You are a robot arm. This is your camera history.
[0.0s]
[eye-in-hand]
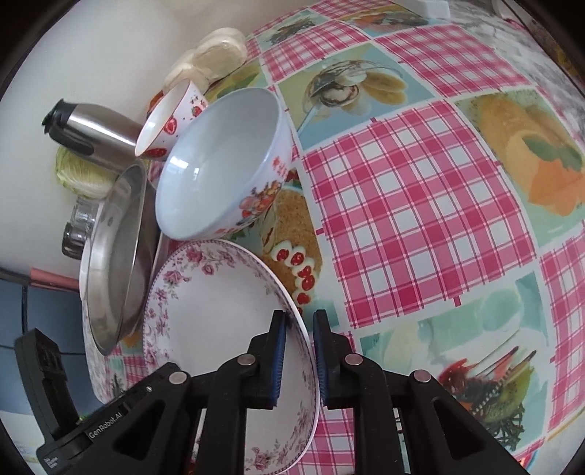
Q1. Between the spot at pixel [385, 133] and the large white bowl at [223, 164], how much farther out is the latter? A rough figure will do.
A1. It's 0.03m farther away.

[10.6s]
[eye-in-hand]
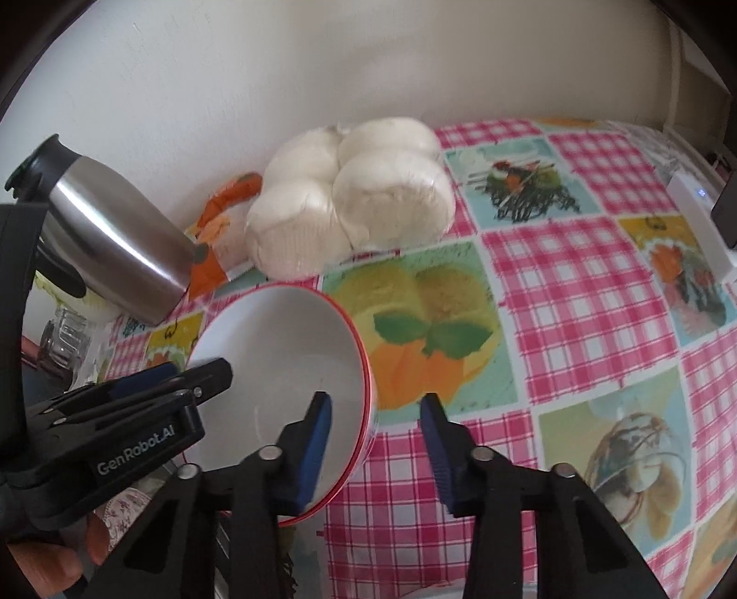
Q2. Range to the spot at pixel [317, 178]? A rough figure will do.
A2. I'd say 0.18m.

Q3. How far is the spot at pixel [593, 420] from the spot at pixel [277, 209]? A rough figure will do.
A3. My estimate is 0.22m.

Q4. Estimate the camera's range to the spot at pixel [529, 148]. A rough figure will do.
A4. 0.23m, roughly.

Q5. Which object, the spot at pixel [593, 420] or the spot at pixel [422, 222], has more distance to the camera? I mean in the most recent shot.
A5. The spot at pixel [422, 222] is deeper.

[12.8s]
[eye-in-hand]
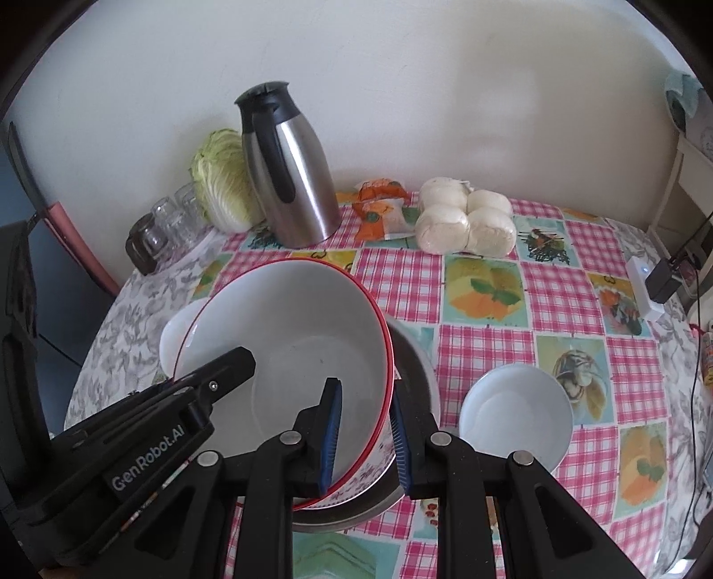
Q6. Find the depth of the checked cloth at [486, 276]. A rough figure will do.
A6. Close to 0.35m.

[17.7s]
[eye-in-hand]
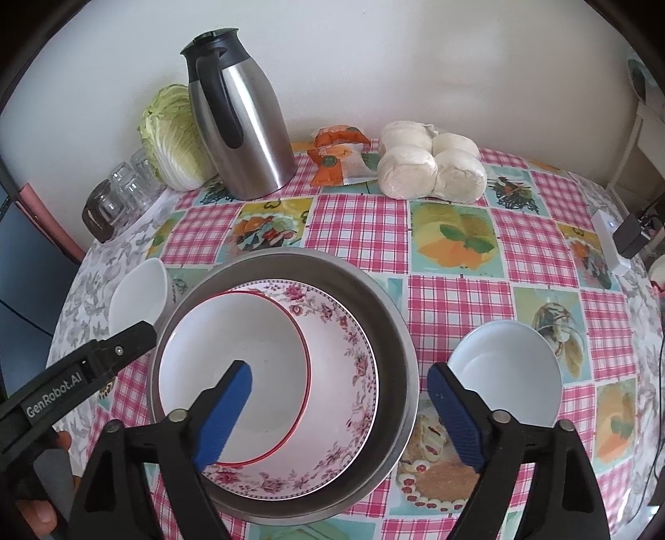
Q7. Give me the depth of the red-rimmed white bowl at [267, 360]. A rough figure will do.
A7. Somewhere near 0.21m.

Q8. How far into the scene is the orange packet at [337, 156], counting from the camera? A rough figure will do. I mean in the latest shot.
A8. About 0.32m from the camera.

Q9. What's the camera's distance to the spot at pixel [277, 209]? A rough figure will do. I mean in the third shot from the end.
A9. It's roughly 0.16m from the lens.

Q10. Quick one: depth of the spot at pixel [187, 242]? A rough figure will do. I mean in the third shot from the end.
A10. Depth: 0.29m.

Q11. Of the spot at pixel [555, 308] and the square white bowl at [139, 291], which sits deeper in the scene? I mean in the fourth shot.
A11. The farther one is the square white bowl at [139, 291].

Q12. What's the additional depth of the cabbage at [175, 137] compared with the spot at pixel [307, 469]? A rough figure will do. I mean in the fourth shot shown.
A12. by 0.13m

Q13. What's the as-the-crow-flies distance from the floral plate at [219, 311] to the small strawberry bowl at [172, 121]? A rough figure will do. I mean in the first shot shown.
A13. My estimate is 0.19m.

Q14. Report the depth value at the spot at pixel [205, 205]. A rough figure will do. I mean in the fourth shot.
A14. That's 0.39m.

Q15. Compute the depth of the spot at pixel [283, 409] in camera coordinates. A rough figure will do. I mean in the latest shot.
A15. 0.19m or so.

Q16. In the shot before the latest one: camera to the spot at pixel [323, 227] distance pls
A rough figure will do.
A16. I'd say 0.43m.

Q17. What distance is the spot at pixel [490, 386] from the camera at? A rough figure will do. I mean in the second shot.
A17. Around 0.14m.

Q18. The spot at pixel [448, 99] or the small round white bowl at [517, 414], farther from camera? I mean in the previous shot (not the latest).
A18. The spot at pixel [448, 99] lies farther out.

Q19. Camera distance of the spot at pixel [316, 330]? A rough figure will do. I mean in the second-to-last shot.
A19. It's about 0.16m away.

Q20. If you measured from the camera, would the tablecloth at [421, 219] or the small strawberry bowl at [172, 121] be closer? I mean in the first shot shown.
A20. The tablecloth sits closer.

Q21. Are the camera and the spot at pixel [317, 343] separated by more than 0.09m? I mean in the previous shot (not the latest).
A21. yes

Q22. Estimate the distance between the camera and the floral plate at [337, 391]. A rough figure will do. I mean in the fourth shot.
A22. Estimated at 0.19m.

